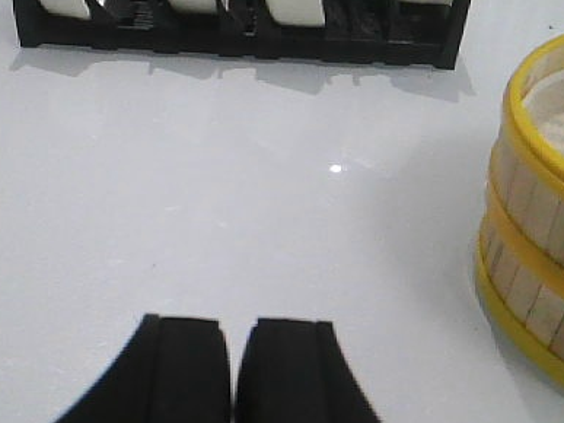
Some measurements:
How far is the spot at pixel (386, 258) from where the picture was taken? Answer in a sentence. The estimated depth of the spot at pixel (386, 258) from the camera is 47.0 cm.
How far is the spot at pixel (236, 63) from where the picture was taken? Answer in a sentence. The estimated depth of the spot at pixel (236, 63) from the camera is 65.6 cm.
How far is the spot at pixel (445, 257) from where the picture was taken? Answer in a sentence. The estimated depth of the spot at pixel (445, 257) from the camera is 47.5 cm.
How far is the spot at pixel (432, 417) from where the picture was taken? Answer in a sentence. The estimated depth of the spot at pixel (432, 417) from the camera is 37.9 cm.
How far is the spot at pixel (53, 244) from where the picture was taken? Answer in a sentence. The estimated depth of the spot at pixel (53, 244) from the camera is 45.7 cm.
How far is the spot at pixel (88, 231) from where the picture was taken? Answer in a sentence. The estimated depth of the spot at pixel (88, 231) from the camera is 46.9 cm.
